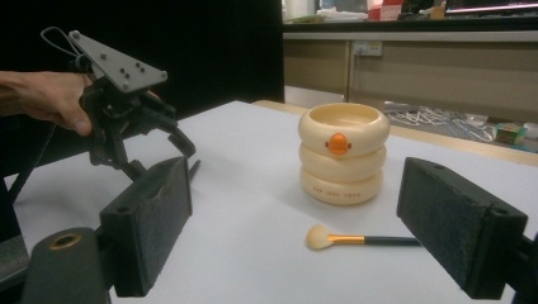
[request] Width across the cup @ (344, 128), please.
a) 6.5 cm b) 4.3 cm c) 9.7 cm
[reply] c
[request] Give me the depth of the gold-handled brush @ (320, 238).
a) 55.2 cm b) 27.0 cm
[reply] b
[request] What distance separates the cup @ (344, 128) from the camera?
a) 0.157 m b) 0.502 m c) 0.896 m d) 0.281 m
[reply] d
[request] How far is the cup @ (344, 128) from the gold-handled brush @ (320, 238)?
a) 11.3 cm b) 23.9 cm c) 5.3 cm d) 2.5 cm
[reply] a
